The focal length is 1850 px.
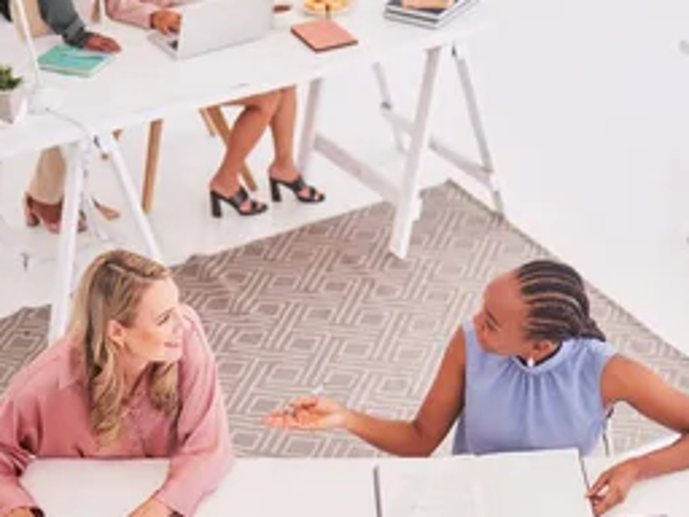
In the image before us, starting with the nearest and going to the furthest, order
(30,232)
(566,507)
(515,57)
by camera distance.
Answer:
1. (566,507)
2. (30,232)
3. (515,57)

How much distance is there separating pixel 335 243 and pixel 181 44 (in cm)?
87

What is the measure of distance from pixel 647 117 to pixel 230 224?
58.0 inches

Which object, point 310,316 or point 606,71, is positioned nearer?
point 310,316

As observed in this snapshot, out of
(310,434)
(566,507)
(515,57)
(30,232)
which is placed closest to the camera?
(566,507)

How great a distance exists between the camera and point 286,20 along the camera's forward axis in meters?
5.23

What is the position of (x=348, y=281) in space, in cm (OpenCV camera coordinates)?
(1, 7, 536)

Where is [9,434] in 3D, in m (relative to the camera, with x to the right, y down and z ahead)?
(-0.61, 0.32, 3.38)

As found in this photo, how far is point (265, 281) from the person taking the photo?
539cm

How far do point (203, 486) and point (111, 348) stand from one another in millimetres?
301

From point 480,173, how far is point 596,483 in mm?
2441

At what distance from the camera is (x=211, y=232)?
223 inches

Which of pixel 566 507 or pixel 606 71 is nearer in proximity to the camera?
pixel 566 507

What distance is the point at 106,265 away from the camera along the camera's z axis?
11.0ft

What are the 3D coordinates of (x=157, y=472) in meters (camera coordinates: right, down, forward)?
(-0.34, 0.39, 3.37)

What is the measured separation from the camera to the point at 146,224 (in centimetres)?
518

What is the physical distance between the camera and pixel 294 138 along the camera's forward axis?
5.94 meters

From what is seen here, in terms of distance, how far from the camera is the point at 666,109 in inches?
243

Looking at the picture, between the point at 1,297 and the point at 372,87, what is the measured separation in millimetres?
1707

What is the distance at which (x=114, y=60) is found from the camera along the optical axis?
198 inches

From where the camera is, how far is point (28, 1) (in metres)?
5.41

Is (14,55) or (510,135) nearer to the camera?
(14,55)

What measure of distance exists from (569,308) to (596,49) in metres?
3.45
